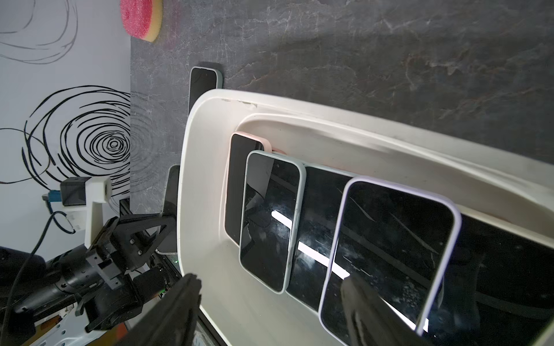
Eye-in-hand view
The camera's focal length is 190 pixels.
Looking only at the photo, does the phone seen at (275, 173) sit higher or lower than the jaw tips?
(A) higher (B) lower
A
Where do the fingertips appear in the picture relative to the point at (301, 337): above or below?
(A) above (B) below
A
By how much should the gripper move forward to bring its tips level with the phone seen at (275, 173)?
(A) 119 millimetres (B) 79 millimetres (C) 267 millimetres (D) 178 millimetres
A
